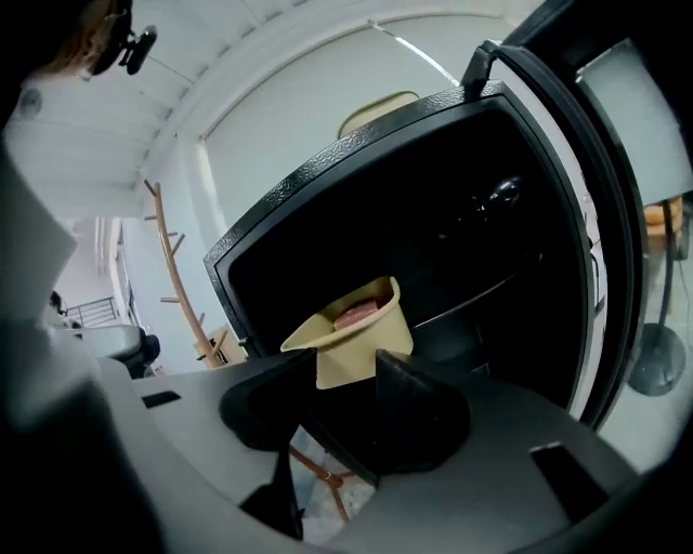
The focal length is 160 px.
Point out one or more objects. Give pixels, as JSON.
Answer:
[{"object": "beige container", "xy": [352, 330]}]

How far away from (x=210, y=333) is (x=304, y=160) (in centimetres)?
118.2

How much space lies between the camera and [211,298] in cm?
78.7

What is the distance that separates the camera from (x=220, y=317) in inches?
31.11

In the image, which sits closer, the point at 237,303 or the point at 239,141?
the point at 237,303

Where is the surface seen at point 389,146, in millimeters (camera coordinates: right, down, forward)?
(30, -91, 100)

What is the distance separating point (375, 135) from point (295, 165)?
0.892 m

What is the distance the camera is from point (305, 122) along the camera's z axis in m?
0.729

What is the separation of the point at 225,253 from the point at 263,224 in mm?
50

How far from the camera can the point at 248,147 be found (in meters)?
0.818

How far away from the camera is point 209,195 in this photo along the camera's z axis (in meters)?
0.869

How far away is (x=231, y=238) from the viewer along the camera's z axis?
0.450 ft

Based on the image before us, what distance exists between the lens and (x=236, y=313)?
0.498 ft

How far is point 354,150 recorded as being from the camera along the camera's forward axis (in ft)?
0.348

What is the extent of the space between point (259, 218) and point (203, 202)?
1164 mm

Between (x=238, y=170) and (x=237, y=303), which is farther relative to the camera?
(x=238, y=170)

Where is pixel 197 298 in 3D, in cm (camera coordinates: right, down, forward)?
(-96.8, 16.7, 83.5)

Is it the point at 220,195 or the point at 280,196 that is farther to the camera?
the point at 220,195
